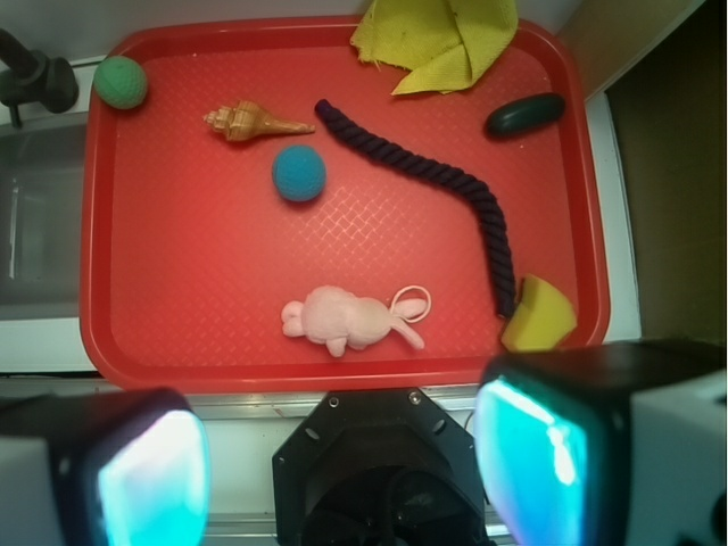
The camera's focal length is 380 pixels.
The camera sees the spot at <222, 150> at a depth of 303 mm.
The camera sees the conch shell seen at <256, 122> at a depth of 285 mm.
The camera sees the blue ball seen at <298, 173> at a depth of 276 mm.
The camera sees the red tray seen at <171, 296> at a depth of 291 mm.
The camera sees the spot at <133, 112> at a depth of 303 mm.
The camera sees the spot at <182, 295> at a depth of 291 mm.
